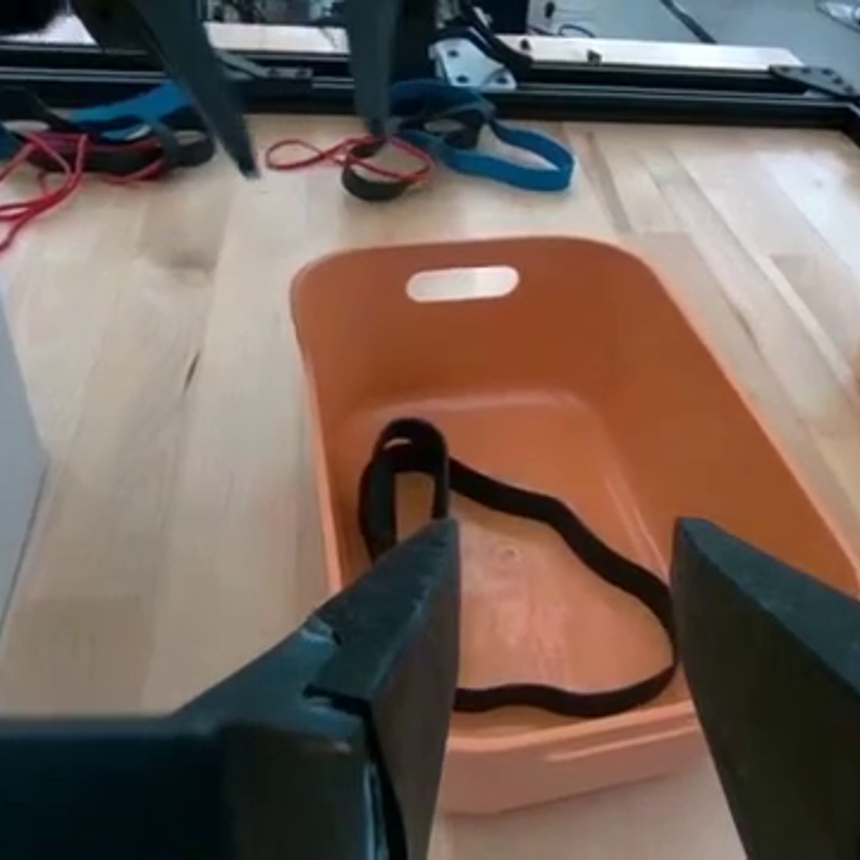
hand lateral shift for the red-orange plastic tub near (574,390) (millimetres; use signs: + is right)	+30
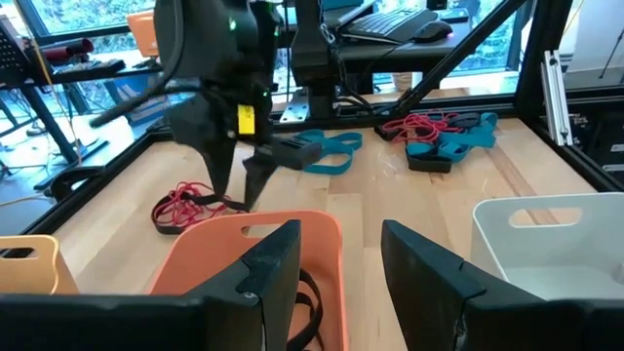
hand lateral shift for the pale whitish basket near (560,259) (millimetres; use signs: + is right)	+215
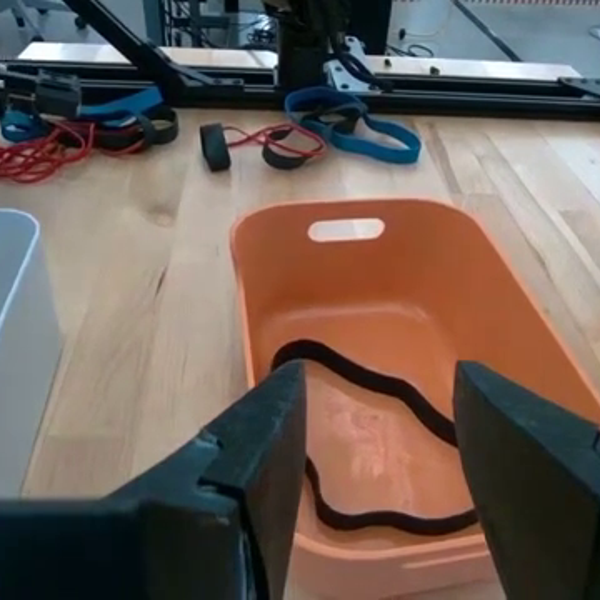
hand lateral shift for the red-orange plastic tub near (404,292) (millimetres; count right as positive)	+42
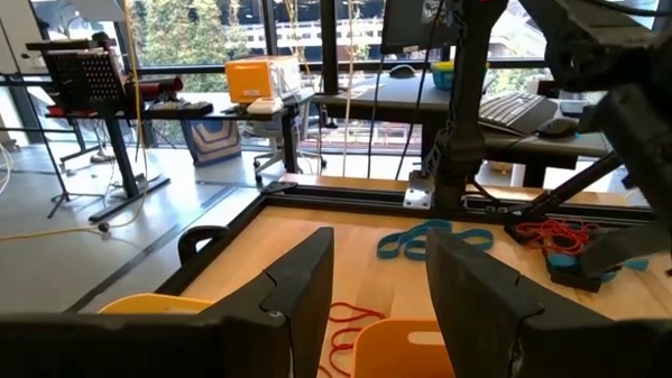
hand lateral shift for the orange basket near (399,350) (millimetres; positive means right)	+35
